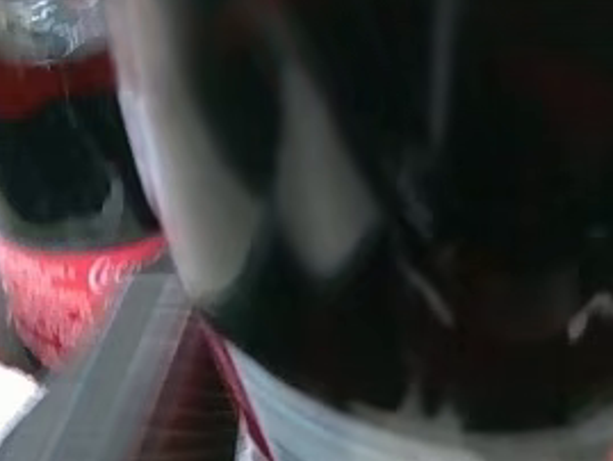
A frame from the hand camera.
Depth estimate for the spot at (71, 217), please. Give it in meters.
~0.115 meters
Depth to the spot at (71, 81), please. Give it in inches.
~4.2 inches
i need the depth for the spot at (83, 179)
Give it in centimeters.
~11.2 centimeters
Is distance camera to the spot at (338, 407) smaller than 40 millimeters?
No
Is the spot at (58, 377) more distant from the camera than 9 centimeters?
No
